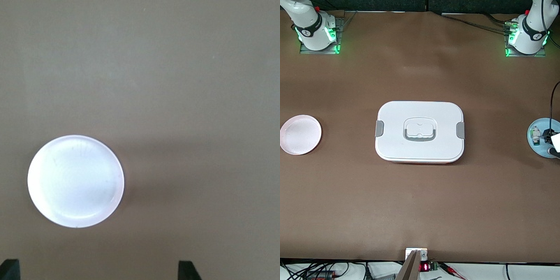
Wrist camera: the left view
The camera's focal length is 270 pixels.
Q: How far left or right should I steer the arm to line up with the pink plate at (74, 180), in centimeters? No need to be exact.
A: 7 centimeters left, more or less.
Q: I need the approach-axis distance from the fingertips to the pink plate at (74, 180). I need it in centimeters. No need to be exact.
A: Roughly 37 centimeters.
